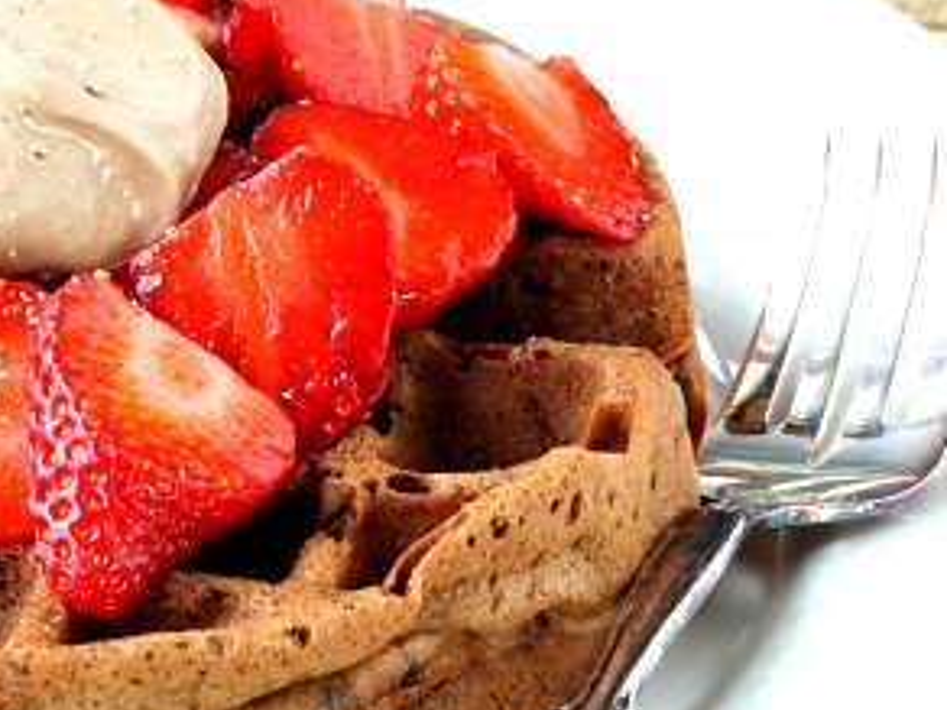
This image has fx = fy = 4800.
The sliced strawberry located at (137, 445) lies at roughly 44.9 cm from the camera.
Between the chocolate waffle located at (231, 646) and the sliced strawberry located at (137, 445), the distance is 2.1 cm.
In camera coordinates, the chocolate waffle located at (231, 646) has a depth of 44.6 cm.
The z-distance from the camera to pixel (37, 79) is 48.0 cm.
Judging by eye, pixel (355, 491) is 46.4 cm from the camera.
Of pixel (747, 14) and pixel (429, 578), the one in front from the camera's view is pixel (429, 578).
